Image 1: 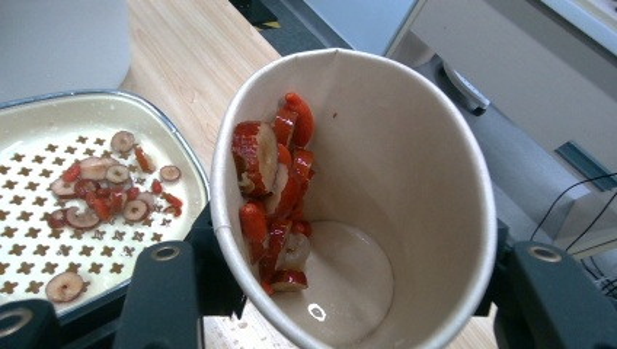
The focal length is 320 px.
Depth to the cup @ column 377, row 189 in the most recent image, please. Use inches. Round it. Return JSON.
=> {"result_in": 6}
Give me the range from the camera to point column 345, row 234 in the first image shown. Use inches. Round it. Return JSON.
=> {"result_in": 6}
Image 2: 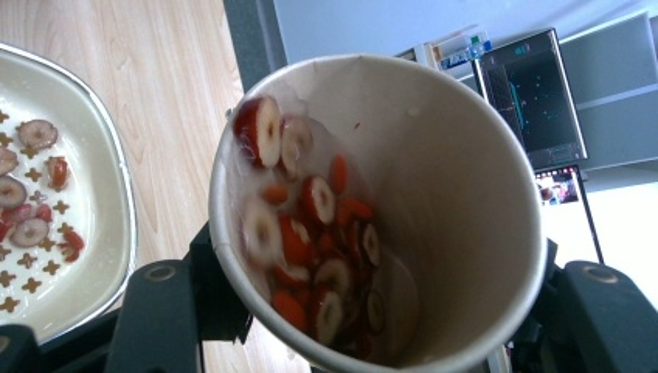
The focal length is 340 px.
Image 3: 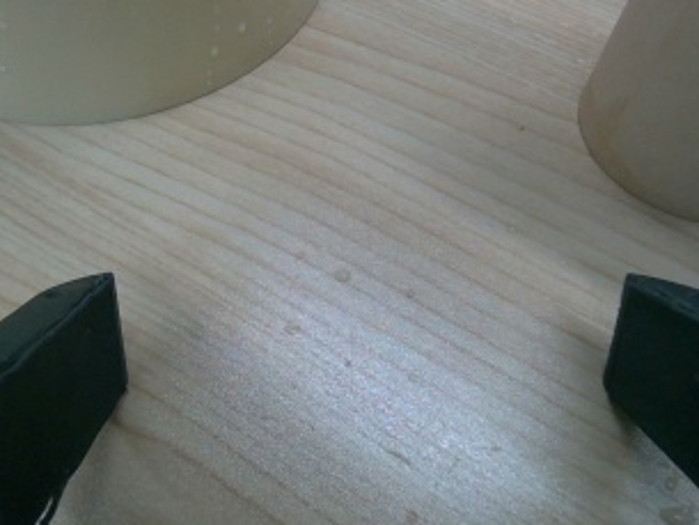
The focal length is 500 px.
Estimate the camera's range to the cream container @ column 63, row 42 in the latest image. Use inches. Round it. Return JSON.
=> {"result_in": 4}
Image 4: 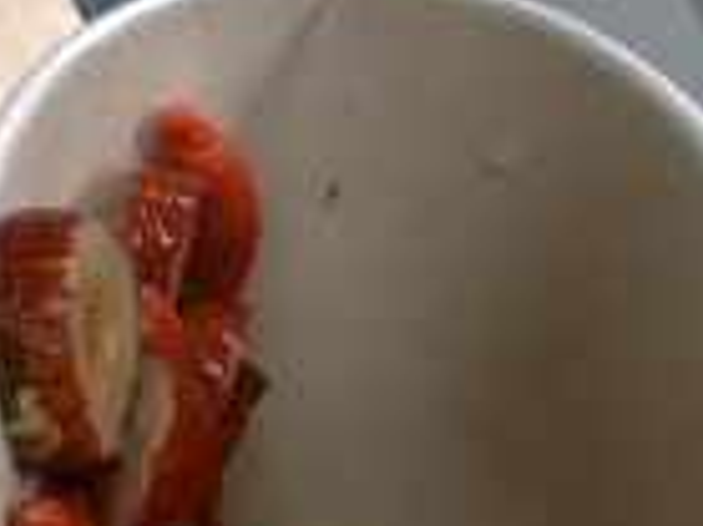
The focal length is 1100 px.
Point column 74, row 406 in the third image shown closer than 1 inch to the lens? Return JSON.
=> {"result": false}
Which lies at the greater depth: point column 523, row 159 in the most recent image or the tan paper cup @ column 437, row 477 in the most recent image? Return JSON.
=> {"result": "tan paper cup @ column 437, row 477 in the most recent image"}
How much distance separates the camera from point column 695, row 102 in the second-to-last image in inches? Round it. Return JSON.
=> {"result_in": 4}
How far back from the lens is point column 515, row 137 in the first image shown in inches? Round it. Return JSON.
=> {"result_in": 71}
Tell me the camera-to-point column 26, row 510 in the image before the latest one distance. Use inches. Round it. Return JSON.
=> {"result_in": 2}
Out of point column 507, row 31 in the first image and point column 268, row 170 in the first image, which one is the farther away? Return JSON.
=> {"result": "point column 507, row 31 in the first image"}
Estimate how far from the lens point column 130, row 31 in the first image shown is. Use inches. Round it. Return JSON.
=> {"result_in": 18}
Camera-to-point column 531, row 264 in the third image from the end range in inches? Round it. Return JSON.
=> {"result_in": 3}
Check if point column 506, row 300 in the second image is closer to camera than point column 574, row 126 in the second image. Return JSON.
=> {"result": true}
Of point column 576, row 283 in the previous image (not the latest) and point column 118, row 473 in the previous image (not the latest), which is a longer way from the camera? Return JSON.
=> {"result": "point column 576, row 283 in the previous image (not the latest)"}
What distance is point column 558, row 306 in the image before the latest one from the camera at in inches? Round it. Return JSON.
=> {"result_in": 4}
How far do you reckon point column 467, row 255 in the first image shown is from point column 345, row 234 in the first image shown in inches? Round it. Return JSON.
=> {"result_in": 4}
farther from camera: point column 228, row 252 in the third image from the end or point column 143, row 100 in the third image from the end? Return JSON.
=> {"result": "point column 143, row 100 in the third image from the end"}
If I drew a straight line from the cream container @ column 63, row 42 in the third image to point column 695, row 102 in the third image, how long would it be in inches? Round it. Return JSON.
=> {"result_in": 5}
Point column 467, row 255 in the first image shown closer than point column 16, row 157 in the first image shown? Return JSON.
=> {"result": true}
